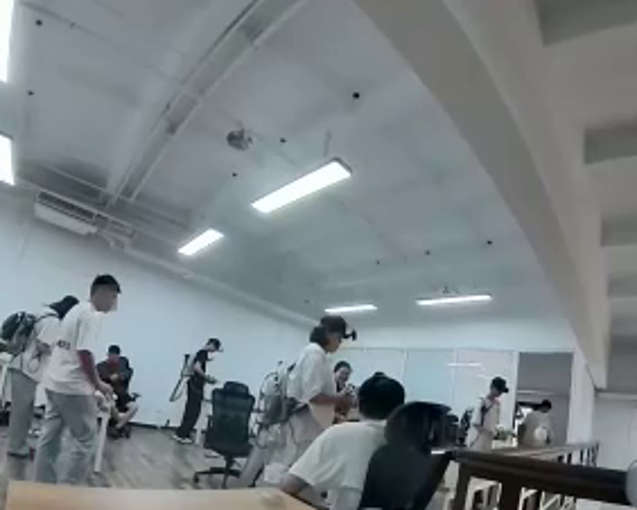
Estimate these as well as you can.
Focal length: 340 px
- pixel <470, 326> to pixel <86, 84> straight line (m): 6.07
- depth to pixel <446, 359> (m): 5.26
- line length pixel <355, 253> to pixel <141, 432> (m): 4.57
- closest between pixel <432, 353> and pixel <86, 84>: pixel <86, 84>
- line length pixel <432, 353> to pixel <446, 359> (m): 0.28
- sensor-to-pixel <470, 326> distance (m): 5.35
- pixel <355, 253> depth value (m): 5.82
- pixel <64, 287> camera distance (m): 4.73
